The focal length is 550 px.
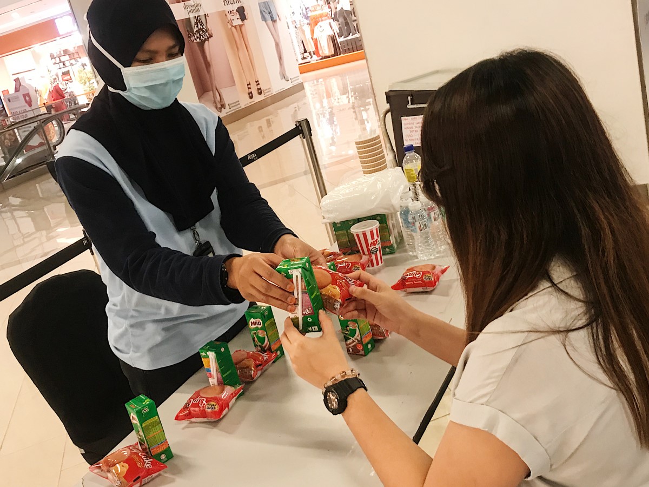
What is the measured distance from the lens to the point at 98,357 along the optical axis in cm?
203

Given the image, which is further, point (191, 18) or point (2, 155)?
point (2, 155)

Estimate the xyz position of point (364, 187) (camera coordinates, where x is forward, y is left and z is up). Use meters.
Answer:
(2.07, -0.15, 0.21)

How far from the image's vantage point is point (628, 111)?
3115 mm

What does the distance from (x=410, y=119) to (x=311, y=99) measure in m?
9.75

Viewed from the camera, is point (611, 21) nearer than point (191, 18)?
Yes

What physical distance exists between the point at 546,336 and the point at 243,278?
2.55ft

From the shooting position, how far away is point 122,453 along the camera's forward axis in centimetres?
132

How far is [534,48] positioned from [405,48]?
2893 mm

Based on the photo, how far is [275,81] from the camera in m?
11.9

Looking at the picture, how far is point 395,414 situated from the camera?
127 centimetres

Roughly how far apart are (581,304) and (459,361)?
211 millimetres

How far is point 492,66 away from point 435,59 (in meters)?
2.93

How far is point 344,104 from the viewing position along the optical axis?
10.6m

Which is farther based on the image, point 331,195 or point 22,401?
point 22,401

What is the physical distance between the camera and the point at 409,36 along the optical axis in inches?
146

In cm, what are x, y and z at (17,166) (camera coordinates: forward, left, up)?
(1089, 606, 152)

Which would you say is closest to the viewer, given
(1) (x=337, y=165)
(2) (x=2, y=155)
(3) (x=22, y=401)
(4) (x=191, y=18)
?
(3) (x=22, y=401)

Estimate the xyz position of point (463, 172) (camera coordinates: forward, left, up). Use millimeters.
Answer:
(925, -233, 118)

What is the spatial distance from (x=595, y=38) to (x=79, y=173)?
2.83 meters

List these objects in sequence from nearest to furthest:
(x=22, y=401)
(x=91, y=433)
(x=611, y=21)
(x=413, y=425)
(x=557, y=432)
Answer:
(x=557, y=432)
(x=413, y=425)
(x=91, y=433)
(x=611, y=21)
(x=22, y=401)

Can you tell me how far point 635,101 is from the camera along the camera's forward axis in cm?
308

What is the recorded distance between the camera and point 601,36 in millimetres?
3023
